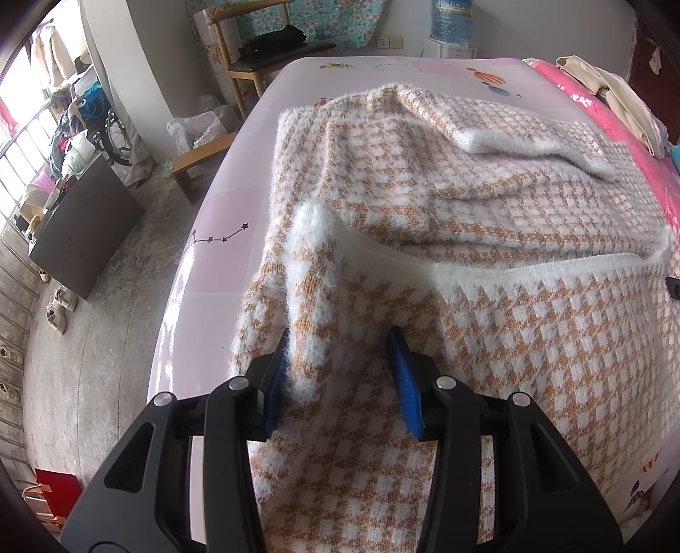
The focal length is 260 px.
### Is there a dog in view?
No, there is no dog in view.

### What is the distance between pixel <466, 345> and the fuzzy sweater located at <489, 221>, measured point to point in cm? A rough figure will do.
7 centimetres.

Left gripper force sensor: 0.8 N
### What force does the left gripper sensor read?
The left gripper force sensor reads 0.8 N.

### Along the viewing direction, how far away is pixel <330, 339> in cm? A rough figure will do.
9 centimetres.

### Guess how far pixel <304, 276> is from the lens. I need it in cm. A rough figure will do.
10 centimetres.

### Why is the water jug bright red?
The water jug in the background is actually blue, not red.

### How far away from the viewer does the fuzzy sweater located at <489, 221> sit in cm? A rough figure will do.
13 centimetres.

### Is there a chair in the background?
Yes, a wooden chair stands in the background.

